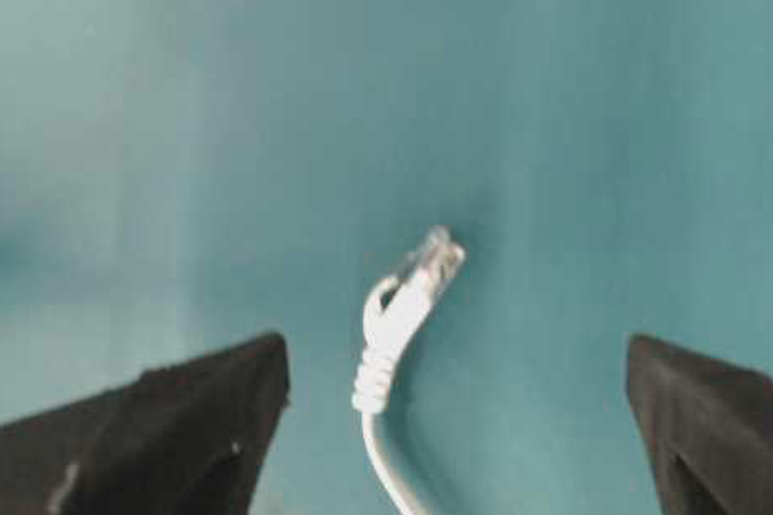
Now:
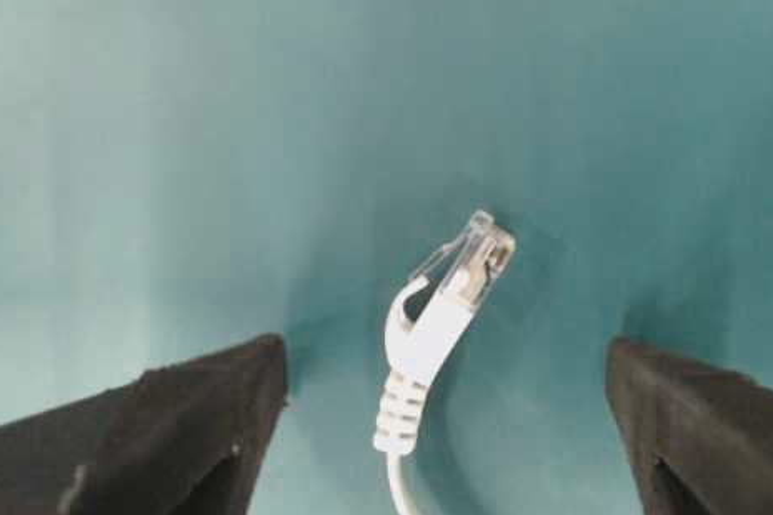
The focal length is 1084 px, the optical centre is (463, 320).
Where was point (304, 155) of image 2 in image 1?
[304, 182]
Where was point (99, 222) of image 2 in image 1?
[142, 233]
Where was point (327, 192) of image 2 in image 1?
[321, 210]
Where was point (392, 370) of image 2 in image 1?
[368, 345]
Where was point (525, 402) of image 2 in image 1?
[473, 376]
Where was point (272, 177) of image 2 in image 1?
[279, 199]
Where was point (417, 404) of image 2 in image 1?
[387, 373]
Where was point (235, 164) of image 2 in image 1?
[251, 188]
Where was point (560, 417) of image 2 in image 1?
[500, 388]
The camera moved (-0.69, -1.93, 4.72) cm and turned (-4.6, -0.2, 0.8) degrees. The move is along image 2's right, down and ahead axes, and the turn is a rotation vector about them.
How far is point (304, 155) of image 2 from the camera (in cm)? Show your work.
Same point in image 1: (304, 182)
Lens distortion: small
With the camera's turn undone = (304, 182) rotated by (4.6, 0.2, -0.8) degrees = (303, 95)
Disparity in y = 95 - 155 = -60 px
Pixels from centre = 95 - 320 = -225 px
Depth = (focal length · move down - pixels from centre · move ahead) / disparity = (1084 · (-1.93) - (-225) · 4.72) / (-60) = (-2092.12 - (-1062)) / (-60) = -1030.12 / (-60) = 17.2 cm
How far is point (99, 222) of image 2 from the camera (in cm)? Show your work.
Same point in image 1: (142, 233)
Lens distortion: small
With the camera's turn undone = (142, 233) rotated by (4.6, 0.2, -0.8) degrees = (141, 149)
Disparity in y = 149 - 222 = -73 px
Pixels from centre = 149 - 320 = -171 px
Depth = (focal length · move down - pixels from centre · move ahead) / disparity = (1084 · (-1.93) - (-171) · 4.72) / (-73) = (-2092.12 - (-807.12)) / (-73) = -1285 / (-73) = 17.6 cm
